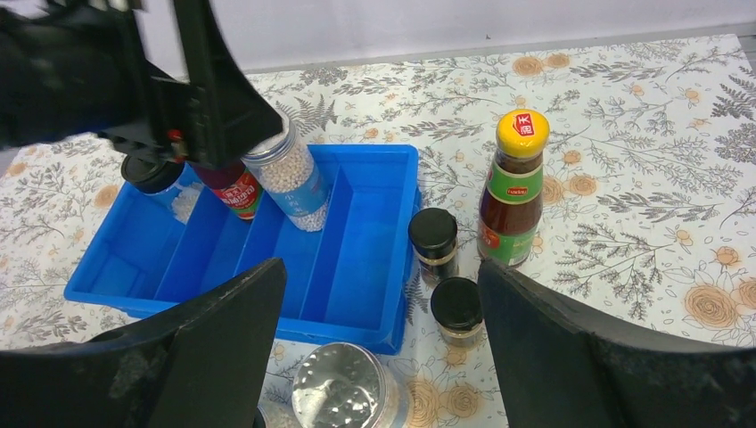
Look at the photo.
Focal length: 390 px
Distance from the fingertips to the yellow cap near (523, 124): 15.8 centimeters.
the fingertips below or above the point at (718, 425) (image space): Above.
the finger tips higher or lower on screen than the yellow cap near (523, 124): Lower.
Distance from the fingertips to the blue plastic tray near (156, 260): 44.7 centimeters.
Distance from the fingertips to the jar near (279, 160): 22.8 centimeters.
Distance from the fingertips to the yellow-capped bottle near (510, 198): 17.5 centimeters.
